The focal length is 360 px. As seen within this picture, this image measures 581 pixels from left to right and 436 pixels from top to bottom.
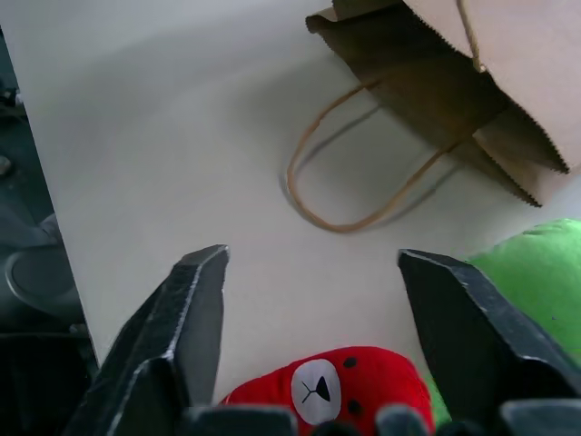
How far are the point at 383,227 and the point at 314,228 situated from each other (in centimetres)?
4.0

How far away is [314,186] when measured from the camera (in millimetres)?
226

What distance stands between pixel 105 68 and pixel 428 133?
0.262 meters

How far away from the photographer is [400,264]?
0.108 meters

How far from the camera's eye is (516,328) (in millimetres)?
61

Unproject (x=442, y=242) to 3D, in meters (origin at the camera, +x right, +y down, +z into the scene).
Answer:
(0.089, 0.013, 0.202)

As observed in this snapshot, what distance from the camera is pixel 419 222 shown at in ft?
0.684

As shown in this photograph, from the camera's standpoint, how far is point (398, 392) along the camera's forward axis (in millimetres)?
137

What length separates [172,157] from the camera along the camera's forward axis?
24.6cm

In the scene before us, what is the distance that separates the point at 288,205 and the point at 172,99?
0.429 ft

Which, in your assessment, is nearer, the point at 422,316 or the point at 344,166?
the point at 422,316

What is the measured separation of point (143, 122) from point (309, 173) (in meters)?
0.132

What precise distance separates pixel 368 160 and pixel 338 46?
4.14 inches

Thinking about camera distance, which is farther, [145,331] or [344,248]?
[344,248]

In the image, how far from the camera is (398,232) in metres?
0.207

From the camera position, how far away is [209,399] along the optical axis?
2.83 inches

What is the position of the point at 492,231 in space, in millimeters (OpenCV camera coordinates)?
(117, 7, 201)

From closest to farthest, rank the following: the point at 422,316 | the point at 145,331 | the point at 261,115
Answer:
the point at 145,331 → the point at 422,316 → the point at 261,115

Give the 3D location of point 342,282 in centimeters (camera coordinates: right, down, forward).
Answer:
(3.1, 3.5, 19.6)

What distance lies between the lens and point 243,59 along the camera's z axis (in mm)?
282

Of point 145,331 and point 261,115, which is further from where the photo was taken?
point 261,115

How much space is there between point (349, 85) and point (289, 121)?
0.053 m

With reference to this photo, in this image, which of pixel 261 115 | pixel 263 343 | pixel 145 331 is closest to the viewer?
pixel 145 331
